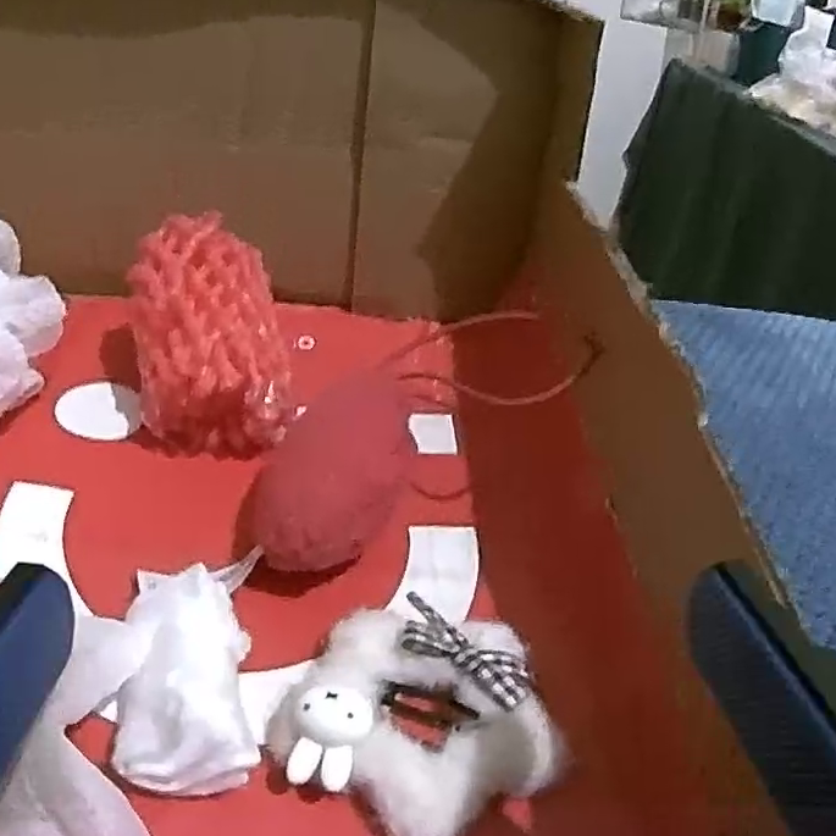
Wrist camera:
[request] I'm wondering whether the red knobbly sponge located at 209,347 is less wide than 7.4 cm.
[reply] Yes
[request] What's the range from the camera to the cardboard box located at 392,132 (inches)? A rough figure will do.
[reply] 10 in
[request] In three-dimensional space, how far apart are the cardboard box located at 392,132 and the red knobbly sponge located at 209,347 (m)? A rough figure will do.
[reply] 0.11 m
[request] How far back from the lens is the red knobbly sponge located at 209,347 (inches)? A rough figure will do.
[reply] 8 in
